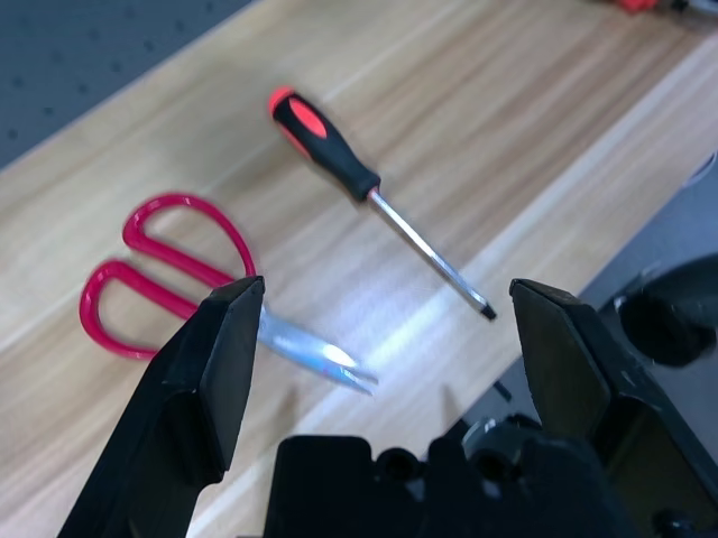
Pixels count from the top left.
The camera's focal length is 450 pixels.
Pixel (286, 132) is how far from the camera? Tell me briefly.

Looks like 261 millimetres.

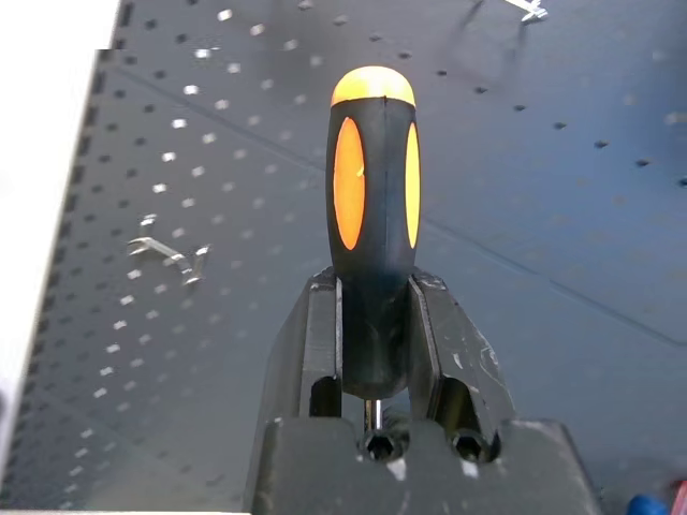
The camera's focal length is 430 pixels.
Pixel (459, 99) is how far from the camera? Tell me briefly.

Looks like 247 millimetres.

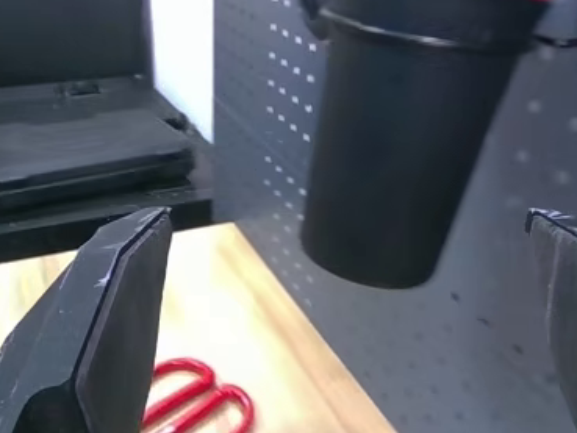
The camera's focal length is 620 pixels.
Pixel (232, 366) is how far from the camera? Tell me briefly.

Looks like 493 millimetres.

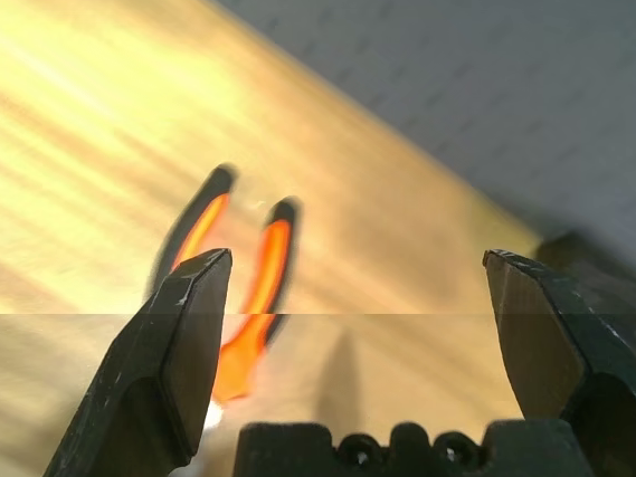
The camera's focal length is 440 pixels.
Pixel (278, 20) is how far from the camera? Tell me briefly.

Looks like 241 millimetres.

